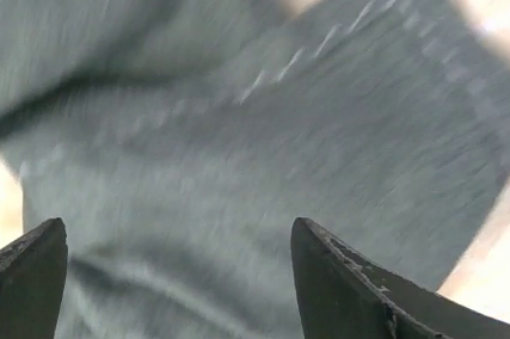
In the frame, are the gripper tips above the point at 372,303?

Yes.

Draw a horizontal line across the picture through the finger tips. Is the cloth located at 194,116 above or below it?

Above.

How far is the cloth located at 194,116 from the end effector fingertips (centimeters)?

15.7 centimetres.

